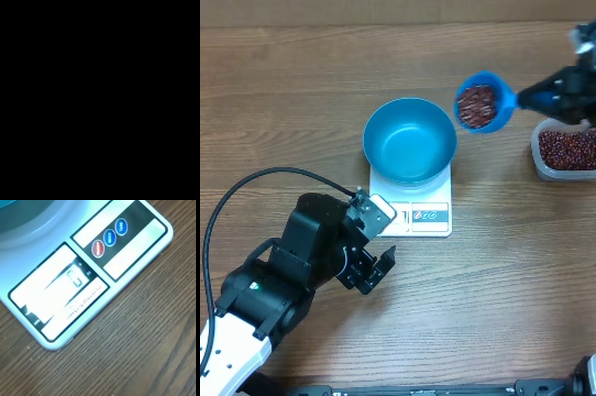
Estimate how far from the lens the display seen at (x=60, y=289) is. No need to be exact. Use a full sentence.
The display seen at (x=60, y=289) lies at roughly 25 centimetres from the camera.
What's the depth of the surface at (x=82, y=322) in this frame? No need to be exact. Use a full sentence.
The estimated depth of the surface at (x=82, y=322) from the camera is 24 centimetres.
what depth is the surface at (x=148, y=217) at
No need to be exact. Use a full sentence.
The surface at (x=148, y=217) appears at a camera distance of 26 centimetres.
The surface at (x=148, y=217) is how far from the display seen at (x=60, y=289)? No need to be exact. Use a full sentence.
The distance of the display seen at (x=60, y=289) from the surface at (x=148, y=217) is about 10 centimetres.
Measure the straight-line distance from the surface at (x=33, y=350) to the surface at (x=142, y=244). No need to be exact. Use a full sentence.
The segment joining the surface at (x=33, y=350) and the surface at (x=142, y=244) has a length of 13 centimetres.
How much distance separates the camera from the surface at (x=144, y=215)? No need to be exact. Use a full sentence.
The surface at (x=144, y=215) has a depth from the camera of 26 centimetres.
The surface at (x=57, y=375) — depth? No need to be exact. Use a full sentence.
From the lens, the surface at (x=57, y=375) is about 25 centimetres away.
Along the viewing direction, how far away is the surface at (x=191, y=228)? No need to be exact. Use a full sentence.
The range from the camera to the surface at (x=191, y=228) is 28 centimetres.
